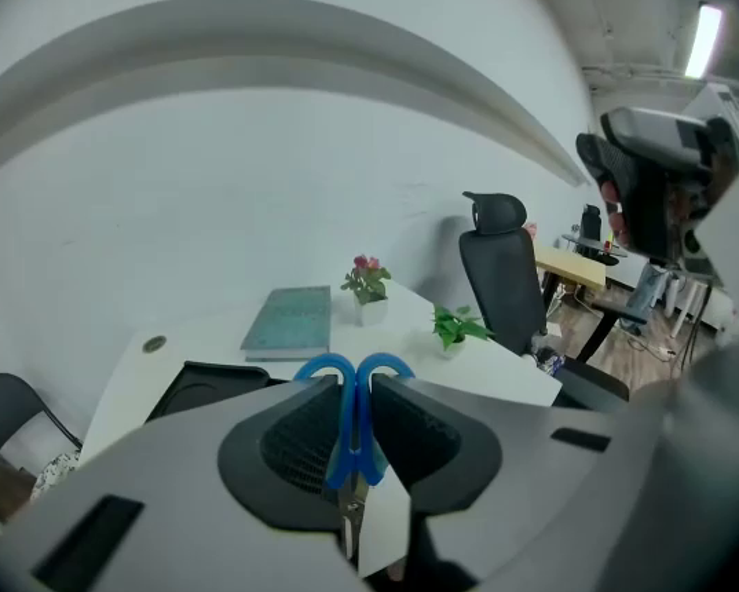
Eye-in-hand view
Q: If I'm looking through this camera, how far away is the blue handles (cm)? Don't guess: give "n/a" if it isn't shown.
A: About 10.8 centimeters.
